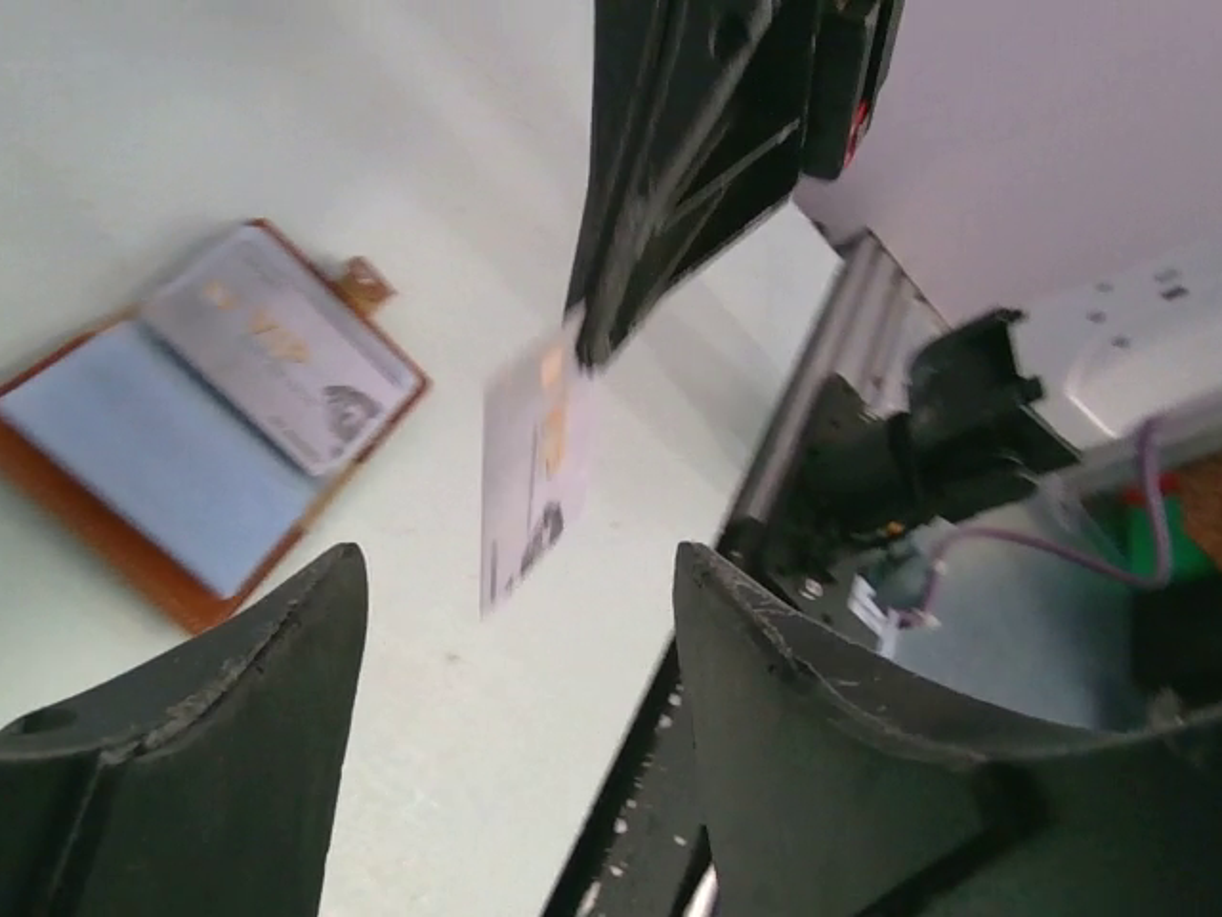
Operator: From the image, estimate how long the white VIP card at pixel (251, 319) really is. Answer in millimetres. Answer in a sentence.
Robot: In the real world, the longest dimension of the white VIP card at pixel (251, 319) is about 95mm.
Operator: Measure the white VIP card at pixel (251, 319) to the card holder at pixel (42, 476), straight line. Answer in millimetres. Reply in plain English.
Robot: Straight-line distance, the white VIP card at pixel (251, 319) to the card holder at pixel (42, 476): 97mm.
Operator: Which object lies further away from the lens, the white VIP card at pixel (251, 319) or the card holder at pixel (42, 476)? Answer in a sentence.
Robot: Of the two, the white VIP card at pixel (251, 319) and the card holder at pixel (42, 476), the farther is the white VIP card.
